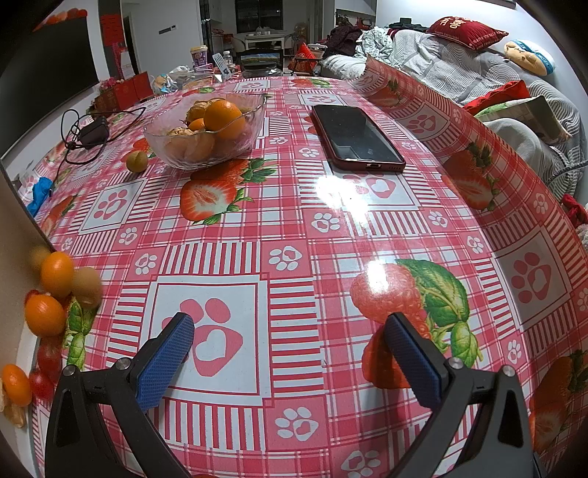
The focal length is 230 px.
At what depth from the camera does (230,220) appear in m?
0.155

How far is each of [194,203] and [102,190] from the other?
0.485 ft

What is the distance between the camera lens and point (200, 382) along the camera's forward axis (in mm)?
93

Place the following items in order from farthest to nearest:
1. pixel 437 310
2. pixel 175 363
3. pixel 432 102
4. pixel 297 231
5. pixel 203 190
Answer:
pixel 432 102 > pixel 203 190 > pixel 297 231 > pixel 437 310 > pixel 175 363

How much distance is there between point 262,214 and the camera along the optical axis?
6.22 inches

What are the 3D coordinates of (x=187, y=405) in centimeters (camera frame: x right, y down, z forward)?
(-5.0, 7.7, 8.5)

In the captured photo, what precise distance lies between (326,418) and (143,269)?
5.63 inches

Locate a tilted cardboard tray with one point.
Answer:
[14,220]

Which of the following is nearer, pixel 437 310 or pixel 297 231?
pixel 437 310

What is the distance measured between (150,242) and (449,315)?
0.688 feet

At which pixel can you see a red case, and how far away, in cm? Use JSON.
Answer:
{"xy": [356, 134], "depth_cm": 21.7}

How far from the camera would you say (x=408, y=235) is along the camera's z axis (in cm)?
14.6

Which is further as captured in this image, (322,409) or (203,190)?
(203,190)

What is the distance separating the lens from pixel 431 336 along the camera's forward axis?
0.104 meters

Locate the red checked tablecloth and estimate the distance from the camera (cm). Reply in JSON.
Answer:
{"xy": [294, 235], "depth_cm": 14.7}

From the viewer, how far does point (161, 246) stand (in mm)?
143

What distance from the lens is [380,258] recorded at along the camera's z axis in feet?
0.445

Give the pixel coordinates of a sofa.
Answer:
(477, 74)

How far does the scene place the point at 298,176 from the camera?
0.603ft

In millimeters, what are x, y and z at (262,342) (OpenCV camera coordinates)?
(-13, 46, 107)

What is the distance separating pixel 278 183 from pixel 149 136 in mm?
129
